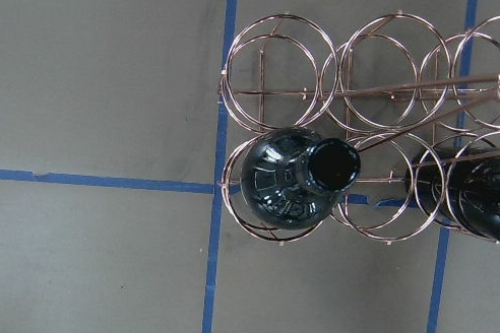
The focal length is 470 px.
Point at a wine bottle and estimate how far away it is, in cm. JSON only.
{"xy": [297, 172], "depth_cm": 25.0}
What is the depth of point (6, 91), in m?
0.471
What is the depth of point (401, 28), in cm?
46.5
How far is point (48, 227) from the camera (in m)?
0.487
